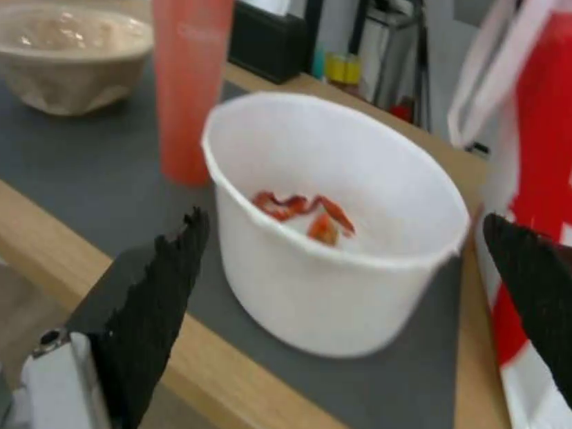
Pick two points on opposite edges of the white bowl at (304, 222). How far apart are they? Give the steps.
True span ≈ 21.1 cm
Opposite edges: (243, 305), (379, 123)
Span in pixels = √((379 − 243)² + (305 − 123)²) = 227 px
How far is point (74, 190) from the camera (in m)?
0.319
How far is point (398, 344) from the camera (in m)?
0.311
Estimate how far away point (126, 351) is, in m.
0.078
